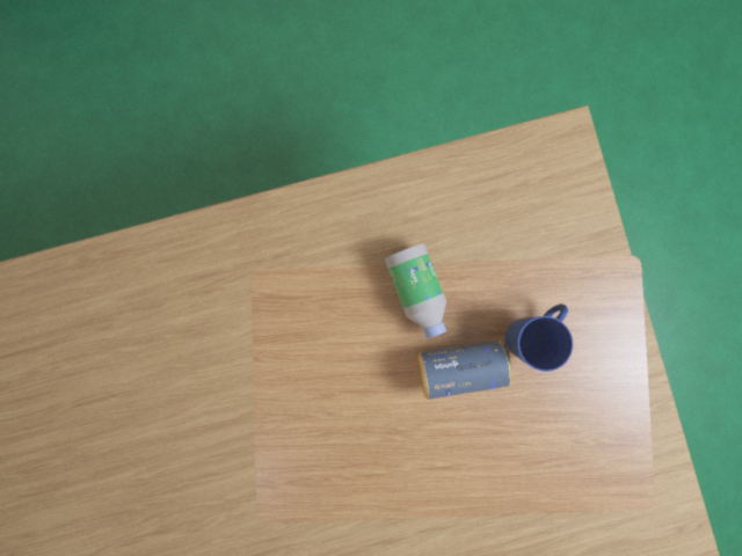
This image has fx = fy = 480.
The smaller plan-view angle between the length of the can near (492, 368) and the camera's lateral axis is 9°.
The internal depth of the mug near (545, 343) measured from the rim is 8.0 cm.
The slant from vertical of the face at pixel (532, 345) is 90°.
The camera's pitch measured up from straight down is 2°.
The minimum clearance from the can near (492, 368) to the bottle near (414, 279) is 1.9 cm.
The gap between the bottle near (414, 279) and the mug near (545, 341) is 9.0 cm.
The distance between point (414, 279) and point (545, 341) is 22.3 cm.
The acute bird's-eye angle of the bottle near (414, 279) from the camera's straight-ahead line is 22°.
